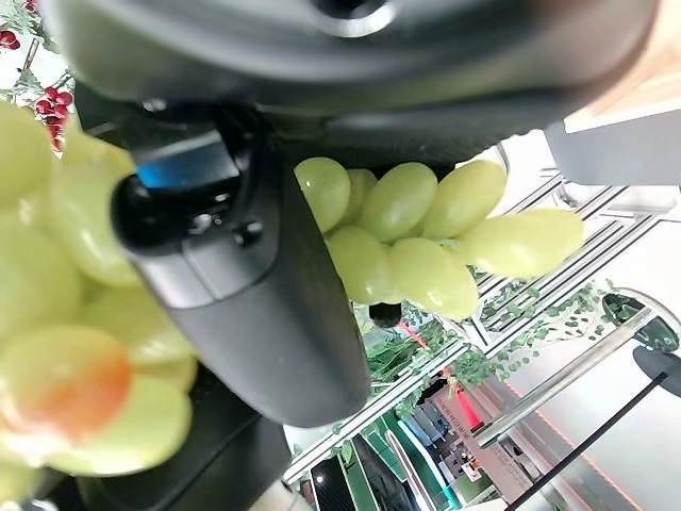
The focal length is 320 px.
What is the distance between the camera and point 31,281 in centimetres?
6.3

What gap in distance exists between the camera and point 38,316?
0.063 meters

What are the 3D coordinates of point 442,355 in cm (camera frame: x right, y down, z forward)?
(35.6, 29.1, 108.6)

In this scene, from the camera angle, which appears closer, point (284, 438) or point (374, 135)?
point (374, 135)

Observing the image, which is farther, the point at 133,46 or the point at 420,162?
the point at 420,162

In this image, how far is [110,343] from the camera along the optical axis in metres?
0.070

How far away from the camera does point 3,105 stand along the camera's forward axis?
2.68 inches

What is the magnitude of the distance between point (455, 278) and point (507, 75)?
63mm

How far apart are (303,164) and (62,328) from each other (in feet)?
0.233

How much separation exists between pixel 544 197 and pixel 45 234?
4.841 feet

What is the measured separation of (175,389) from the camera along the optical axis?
0.081 metres

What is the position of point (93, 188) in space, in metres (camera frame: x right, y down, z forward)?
(-0.051, -0.017, 0.067)

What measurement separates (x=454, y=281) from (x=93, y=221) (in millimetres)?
94

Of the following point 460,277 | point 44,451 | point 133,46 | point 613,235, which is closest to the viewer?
point 133,46

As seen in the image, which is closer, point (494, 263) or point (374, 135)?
point (374, 135)

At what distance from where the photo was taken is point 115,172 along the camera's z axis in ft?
0.223

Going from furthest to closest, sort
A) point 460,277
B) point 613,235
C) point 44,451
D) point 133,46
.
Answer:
point 613,235 > point 460,277 > point 44,451 > point 133,46

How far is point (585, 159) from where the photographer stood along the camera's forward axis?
545 mm

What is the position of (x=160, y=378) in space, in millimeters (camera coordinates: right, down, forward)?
(-43, 27, 79)

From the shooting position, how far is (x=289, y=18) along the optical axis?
40mm

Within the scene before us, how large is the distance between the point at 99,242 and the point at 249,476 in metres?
0.085

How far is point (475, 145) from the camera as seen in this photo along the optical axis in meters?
0.081
